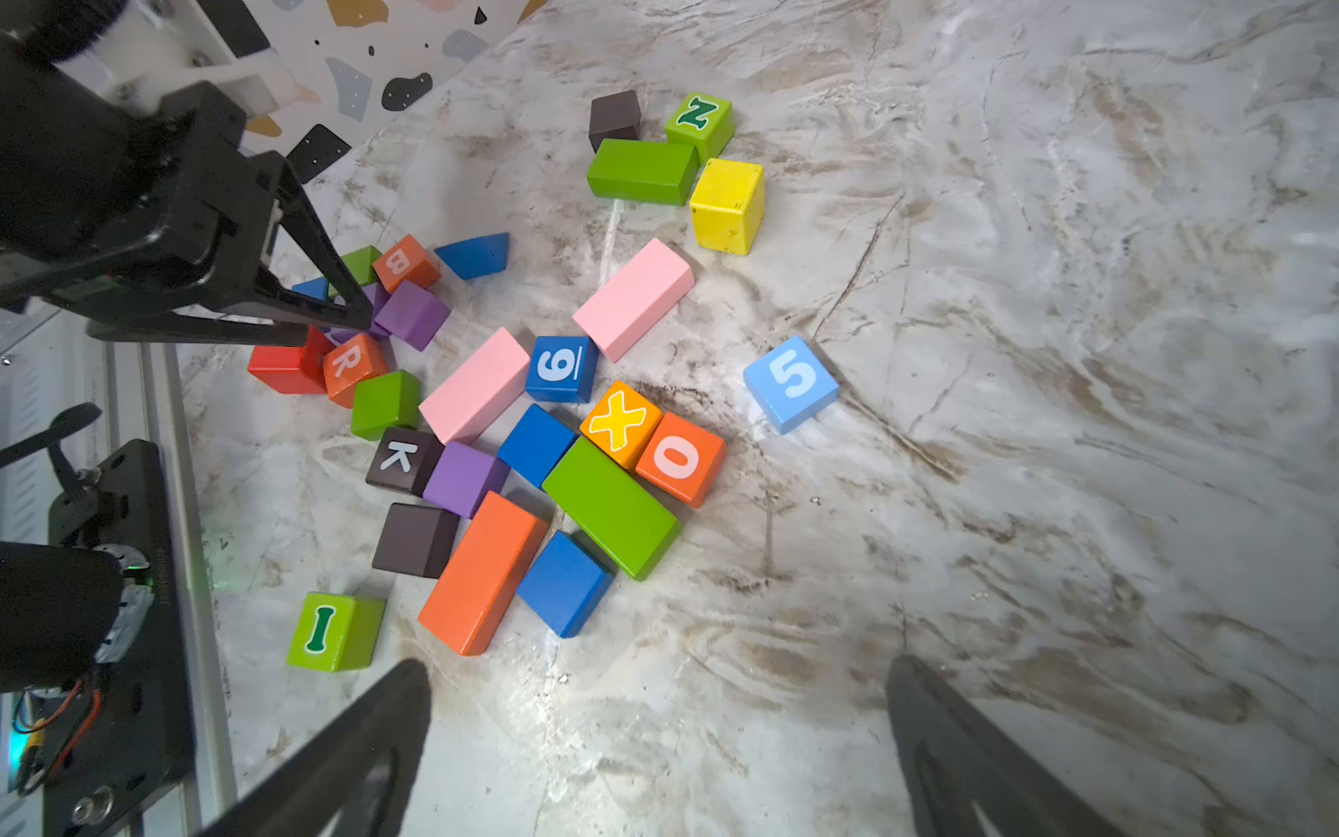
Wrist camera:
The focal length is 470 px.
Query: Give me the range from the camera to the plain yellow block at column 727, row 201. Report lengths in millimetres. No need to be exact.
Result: Approx. 226 millimetres
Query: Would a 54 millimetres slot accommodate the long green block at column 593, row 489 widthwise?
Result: Yes
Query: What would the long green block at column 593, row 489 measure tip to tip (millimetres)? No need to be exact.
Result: Approx. 61 millimetres
